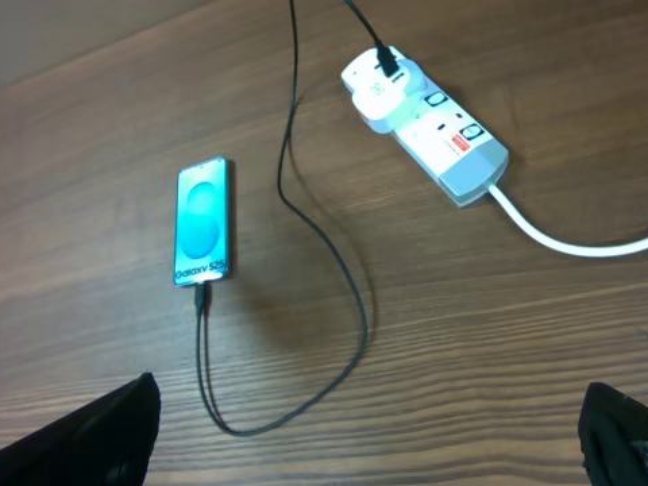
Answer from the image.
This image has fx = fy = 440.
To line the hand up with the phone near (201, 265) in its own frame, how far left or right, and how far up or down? Left 18.3 centimetres, down 14.7 centimetres.
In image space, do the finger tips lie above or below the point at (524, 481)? Above.
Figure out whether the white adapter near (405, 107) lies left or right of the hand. Right.
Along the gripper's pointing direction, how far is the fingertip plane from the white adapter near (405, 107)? 36.2 centimetres.
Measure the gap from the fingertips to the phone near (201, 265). 41.6 centimetres.
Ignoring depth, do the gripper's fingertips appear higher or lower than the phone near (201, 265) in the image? Lower.
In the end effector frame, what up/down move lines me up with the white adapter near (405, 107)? Up 1.4 centimetres.
